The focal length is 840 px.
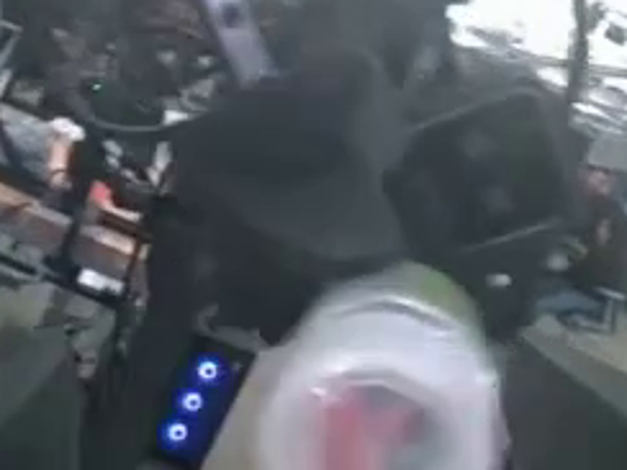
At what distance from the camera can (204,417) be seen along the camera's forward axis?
2694 millimetres

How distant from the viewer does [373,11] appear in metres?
0.250

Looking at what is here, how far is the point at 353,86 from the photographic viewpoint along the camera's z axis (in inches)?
8.79

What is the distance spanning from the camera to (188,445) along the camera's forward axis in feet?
8.879

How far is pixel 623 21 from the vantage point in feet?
15.586

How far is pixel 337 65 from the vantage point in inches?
8.80

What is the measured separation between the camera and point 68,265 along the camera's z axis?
5.882 ft

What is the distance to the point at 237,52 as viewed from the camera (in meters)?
0.242

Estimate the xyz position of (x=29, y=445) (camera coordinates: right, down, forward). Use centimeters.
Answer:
(-3.0, 2.2, 8.6)

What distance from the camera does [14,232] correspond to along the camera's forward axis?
1744 mm
